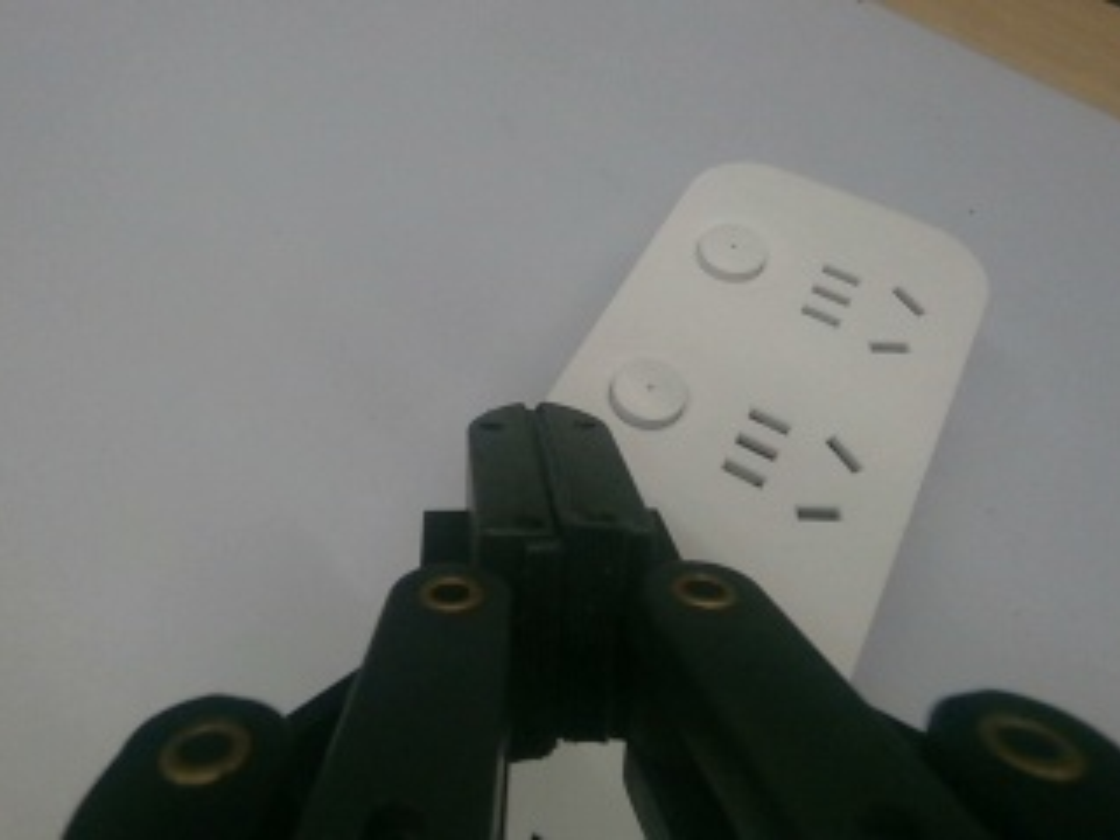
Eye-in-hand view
The distance of the strip at [831, 351] from the round button at [649, 390] is about 4 cm.
From the lens, the strip is about 15 cm away.
